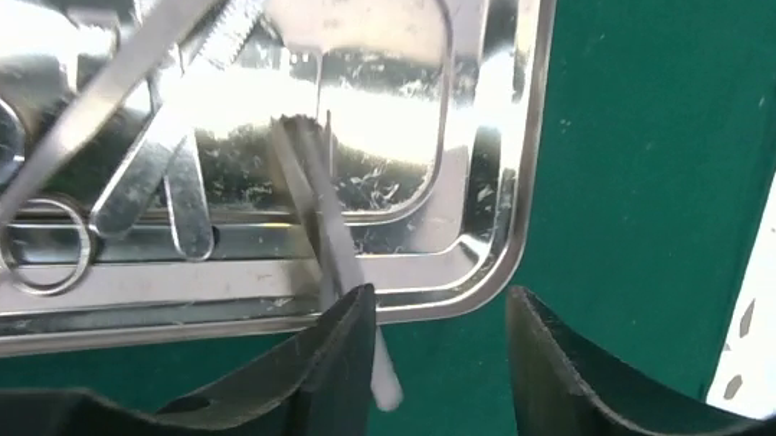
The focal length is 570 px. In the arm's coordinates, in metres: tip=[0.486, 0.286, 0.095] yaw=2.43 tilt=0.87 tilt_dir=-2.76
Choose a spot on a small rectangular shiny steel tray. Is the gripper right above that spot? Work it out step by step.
Small rectangular shiny steel tray: at (402, 35)
Going straight down, the gripper lands at: (356, 260)
Offset right in the image ≈ 0.017 m
Offset up in the image ≈ 0.080 m
Image right, in the arm's axes = (cos(yaw), sin(yaw)) = (cos(2.43), sin(2.43)) = (-0.757, 0.653)
Image up, in the arm's axes = (-sin(yaw), cos(yaw)) = (-0.653, -0.757)
Move = offset right * image right + offset up * image up = 0.017 * (-0.757, 0.653) + 0.080 * (-0.653, -0.757) = (-0.065, -0.049) m
Goal = tip + move = (0.486, 0.286) + (-0.065, -0.049) = (0.421, 0.237) m
Distance to move = sqrt((-0.065)^2 + (-0.049)^2) = 0.081 m
Lined up (within 0.02 m)? 0.081 >= 0.02, so no
